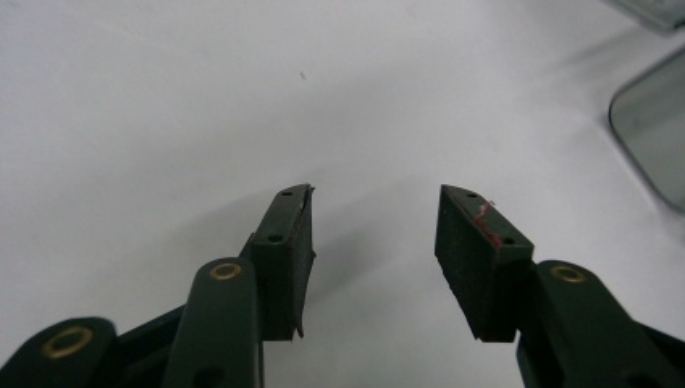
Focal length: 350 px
1. What's the camera's distance to the spot at [469, 185]? No need to be exact.
141 millimetres
2. What's the camera's distance to the spot at [121, 275]? No need to be exact.
125 millimetres
3. What's the camera's distance to the spot at [365, 307]? No need to be exact.
129 millimetres
4. What's the camera's distance to the spot at [157, 206]? No need to be exact.
132 millimetres
5. What's the camera's distance to the spot at [598, 104]? No need to be exact.
152 millimetres
6. What's the camera's distance to the spot at [197, 246]? No need to be exact.
129 millimetres
